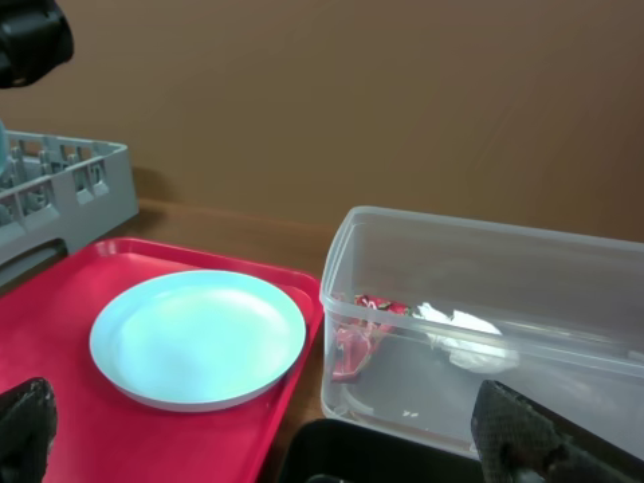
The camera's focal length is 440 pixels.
**Figure out the distance from the fingertips to the white napkin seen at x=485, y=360. In centimeters, please.**
About 21.1 cm straight-line.

**How far off are the gripper fingertips from the plate seen at x=197, y=336? In centimeters, please.**
The plate seen at x=197, y=336 is 31.1 cm away.

